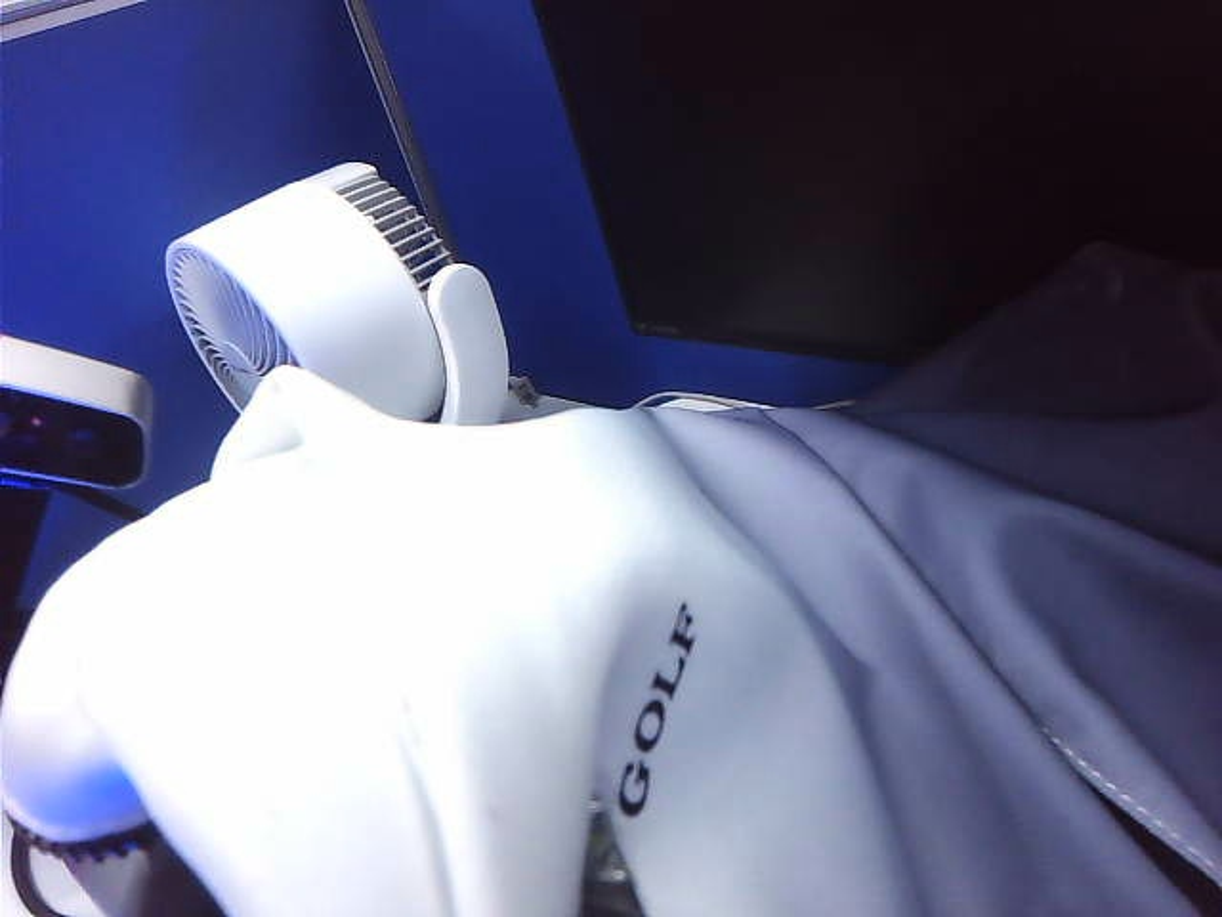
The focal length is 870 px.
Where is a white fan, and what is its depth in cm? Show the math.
Pixel: (329, 277)
Edges: (169, 278), (493, 298)
Size in the image = sqrt((493 - 169)^2 + (298 - 278)^2) = 325 px
Real size ≈ 23.9 cm
Distance = focal length * real size / size in the image = 870 * 23.9 / 325 = 64.0 cm
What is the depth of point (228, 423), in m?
0.775
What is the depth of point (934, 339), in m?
0.415
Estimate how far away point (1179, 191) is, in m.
0.306
